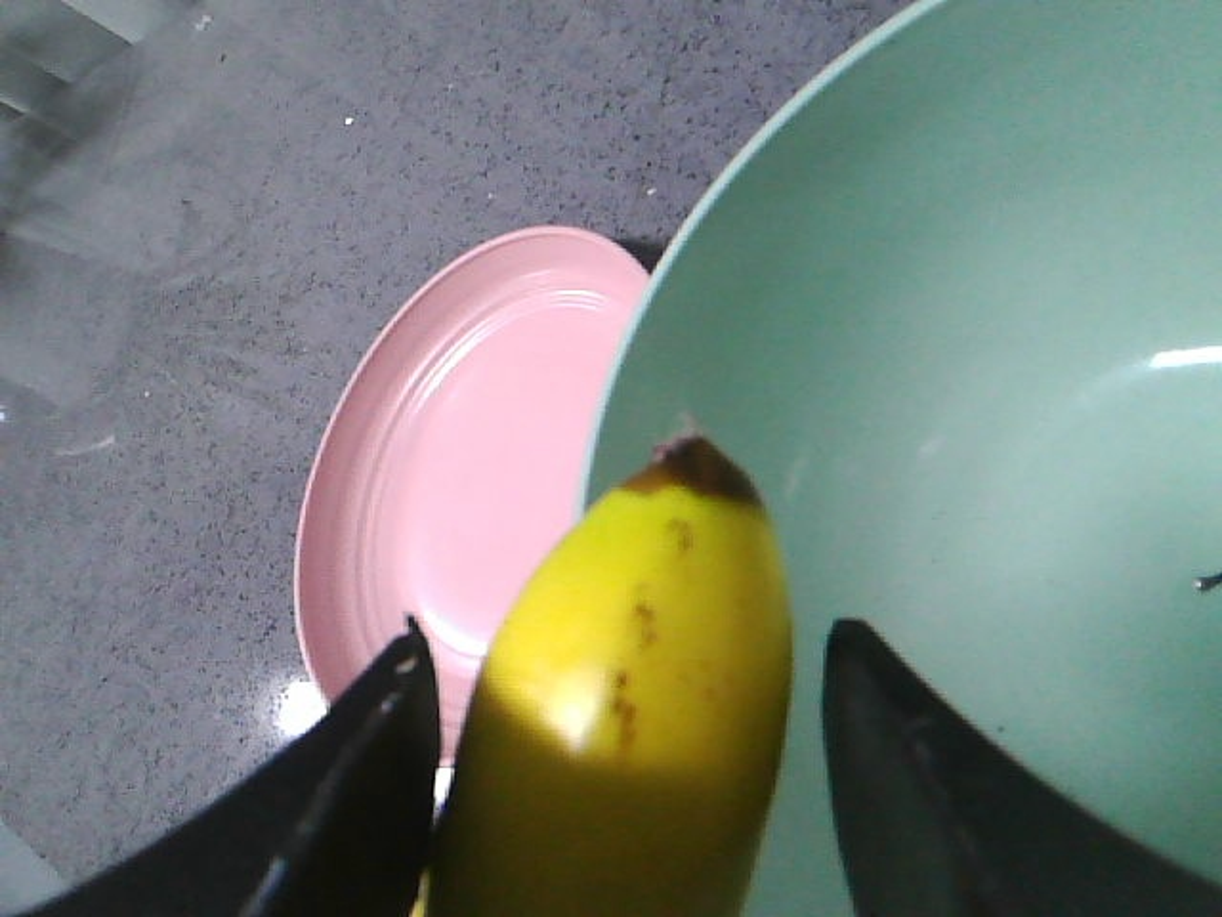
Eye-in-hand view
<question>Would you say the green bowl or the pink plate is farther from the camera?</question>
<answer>the pink plate</answer>
